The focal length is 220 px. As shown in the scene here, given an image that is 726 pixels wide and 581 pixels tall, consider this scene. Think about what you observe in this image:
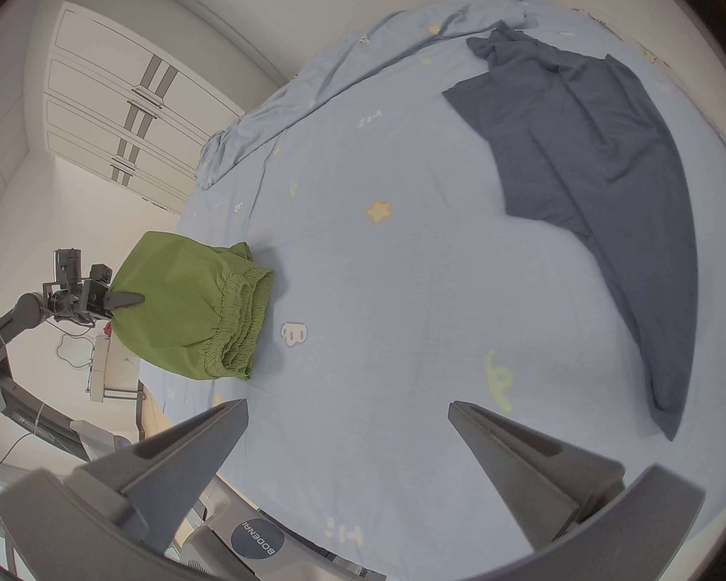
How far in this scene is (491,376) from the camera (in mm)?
167

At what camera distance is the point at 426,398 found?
18.7cm

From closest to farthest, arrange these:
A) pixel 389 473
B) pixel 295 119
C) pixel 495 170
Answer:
pixel 389 473 < pixel 495 170 < pixel 295 119

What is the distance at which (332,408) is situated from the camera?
22.6cm

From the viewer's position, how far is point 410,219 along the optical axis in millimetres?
255

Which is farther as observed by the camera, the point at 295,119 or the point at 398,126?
the point at 295,119

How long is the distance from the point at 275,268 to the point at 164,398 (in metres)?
0.59

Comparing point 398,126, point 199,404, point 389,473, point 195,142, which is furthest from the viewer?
point 195,142

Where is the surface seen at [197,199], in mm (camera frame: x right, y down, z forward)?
(-834, -474, 902)

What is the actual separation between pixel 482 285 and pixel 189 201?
4.970 feet

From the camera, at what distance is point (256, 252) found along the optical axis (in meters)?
0.40

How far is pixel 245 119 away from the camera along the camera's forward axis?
687mm

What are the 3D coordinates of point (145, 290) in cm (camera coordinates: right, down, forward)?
(-33.0, -0.3, 24.5)

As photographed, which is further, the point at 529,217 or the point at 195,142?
the point at 195,142

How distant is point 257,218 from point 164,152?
1604 millimetres

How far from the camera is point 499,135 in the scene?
221 mm

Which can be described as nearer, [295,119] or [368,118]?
[368,118]

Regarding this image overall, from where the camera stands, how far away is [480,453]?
6.3cm

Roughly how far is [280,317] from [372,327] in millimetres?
151

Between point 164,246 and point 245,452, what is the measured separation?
14.24 inches

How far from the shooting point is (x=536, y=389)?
0.15 m

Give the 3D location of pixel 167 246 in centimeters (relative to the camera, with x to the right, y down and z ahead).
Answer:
(-32.4, -7.7, 28.3)

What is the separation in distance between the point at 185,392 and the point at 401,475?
0.53 m
